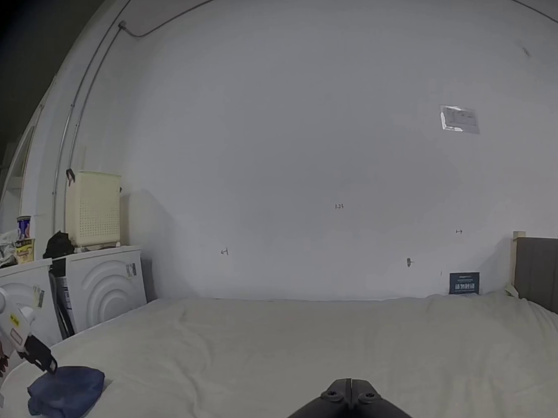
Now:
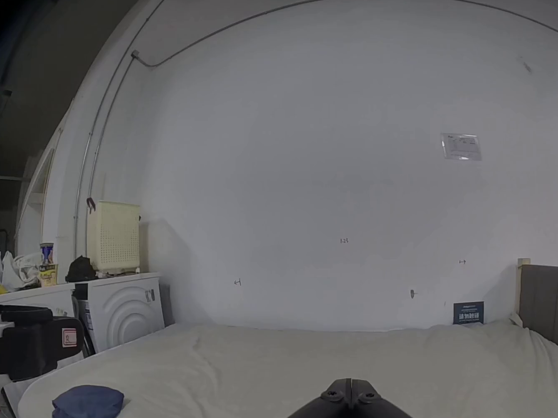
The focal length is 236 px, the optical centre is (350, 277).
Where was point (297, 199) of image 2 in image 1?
[290, 163]
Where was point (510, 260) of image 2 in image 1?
[505, 233]
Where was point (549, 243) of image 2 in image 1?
[542, 219]
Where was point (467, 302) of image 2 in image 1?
[463, 272]
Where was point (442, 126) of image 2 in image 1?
[441, 98]
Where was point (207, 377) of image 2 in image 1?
[197, 350]
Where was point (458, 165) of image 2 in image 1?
[454, 139]
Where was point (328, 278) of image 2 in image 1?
[321, 246]
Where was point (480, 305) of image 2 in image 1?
[476, 275]
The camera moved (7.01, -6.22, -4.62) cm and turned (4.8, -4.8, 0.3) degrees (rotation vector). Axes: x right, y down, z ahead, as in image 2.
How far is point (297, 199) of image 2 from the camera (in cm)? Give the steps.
Match in image 1: (290, 163)
Lens distortion: too large to triangulate
Estimated depth ~ 120.2 cm
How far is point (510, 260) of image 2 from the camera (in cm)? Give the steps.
Match in image 1: (505, 233)
Lens distortion: too large to triangulate
Estimated depth ~ 108.9 cm
